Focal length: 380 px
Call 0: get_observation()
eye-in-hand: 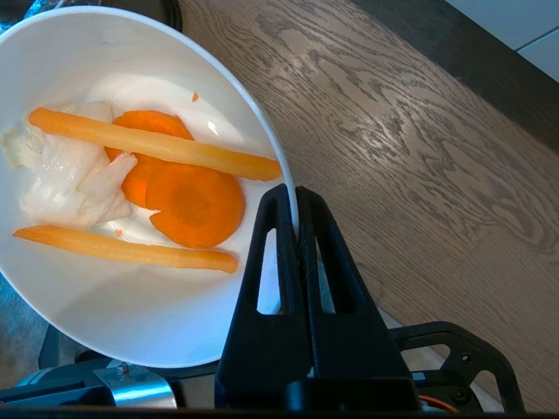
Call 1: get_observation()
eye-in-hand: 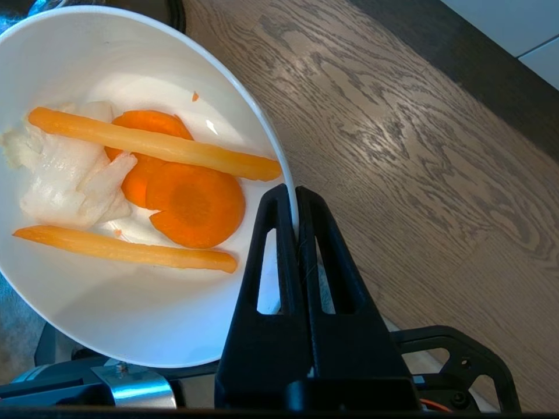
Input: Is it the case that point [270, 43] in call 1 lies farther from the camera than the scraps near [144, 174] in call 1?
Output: yes
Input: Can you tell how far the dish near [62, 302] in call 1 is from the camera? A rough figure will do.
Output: 6 inches
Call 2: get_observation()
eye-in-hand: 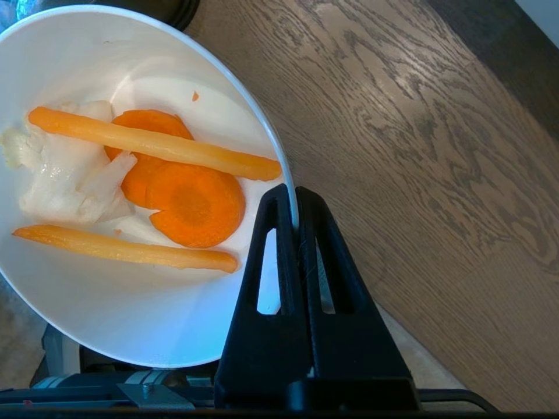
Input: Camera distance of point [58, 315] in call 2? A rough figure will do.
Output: 6 inches
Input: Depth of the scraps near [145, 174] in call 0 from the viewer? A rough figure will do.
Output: 6 inches
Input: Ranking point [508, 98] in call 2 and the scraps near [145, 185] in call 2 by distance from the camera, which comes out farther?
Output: point [508, 98] in call 2
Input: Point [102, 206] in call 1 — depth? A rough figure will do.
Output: 6 inches
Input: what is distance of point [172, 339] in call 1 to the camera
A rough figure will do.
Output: 6 inches
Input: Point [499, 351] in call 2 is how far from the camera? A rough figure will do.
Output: 31 inches
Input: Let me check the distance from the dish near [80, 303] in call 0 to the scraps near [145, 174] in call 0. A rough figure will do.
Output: 2 inches
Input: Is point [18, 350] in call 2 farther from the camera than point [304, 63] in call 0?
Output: yes
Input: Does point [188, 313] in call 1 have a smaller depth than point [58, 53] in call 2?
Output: no
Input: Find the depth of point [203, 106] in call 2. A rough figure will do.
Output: 6 inches
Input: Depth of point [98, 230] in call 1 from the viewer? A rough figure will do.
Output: 6 inches
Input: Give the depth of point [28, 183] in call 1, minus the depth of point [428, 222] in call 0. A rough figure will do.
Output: -24 inches
